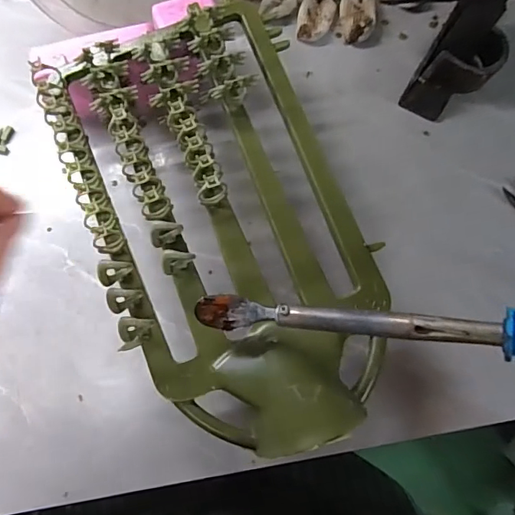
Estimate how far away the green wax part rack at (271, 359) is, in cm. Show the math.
Endpoints: (146, 25), (294, 456)
Physical size ≈ 33.6 cm
Size in pixels = √((294 − 146)² + (456 − 25)²) = 456 px
Focal length ≈ 470 px
Depth = focal length × physical size ÷ size in pixels = 470 × 33.6 ÷ 456 = 34.6 cm
